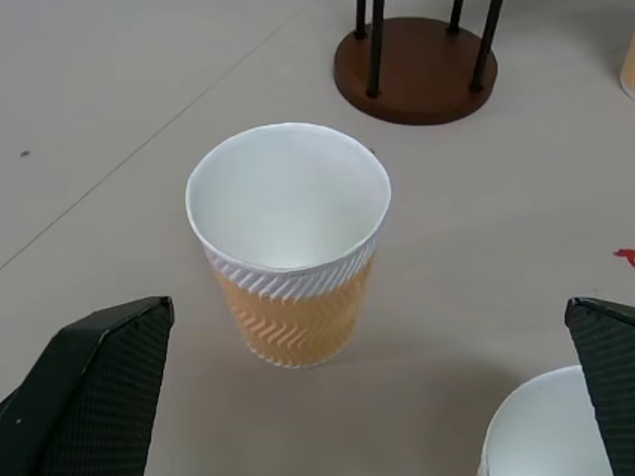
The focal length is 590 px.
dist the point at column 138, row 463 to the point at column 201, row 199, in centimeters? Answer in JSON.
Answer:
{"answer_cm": 14.3}
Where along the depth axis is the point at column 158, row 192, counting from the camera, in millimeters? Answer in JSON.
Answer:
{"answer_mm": 337}
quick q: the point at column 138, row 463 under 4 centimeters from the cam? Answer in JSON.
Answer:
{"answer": false}
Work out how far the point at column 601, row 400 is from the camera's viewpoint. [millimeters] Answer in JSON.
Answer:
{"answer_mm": 94}
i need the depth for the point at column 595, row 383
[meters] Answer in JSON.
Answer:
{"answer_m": 0.096}
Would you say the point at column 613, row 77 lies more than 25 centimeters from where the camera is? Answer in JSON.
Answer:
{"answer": true}
